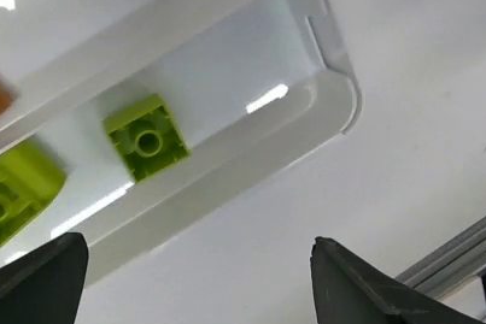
- You're trying to reach the lime green brick @ (12, 190). Move left or right? Tell me briefly.
- Easy: left.
